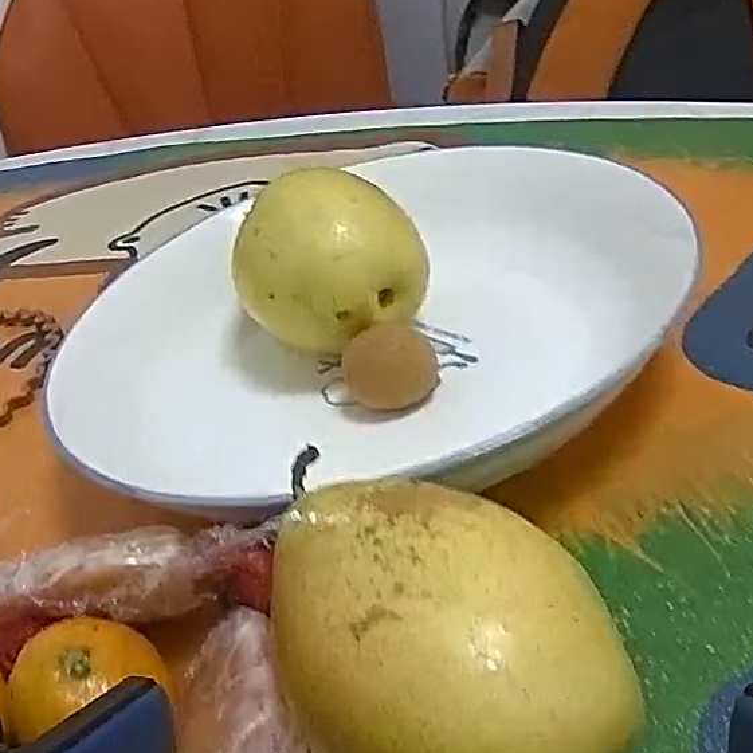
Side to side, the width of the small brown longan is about 2.7 centimeters.
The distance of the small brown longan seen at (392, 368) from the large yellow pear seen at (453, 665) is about 14.8 centimeters.
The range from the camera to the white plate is 33.5 centimeters.
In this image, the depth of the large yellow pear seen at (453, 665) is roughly 15.9 centimeters.
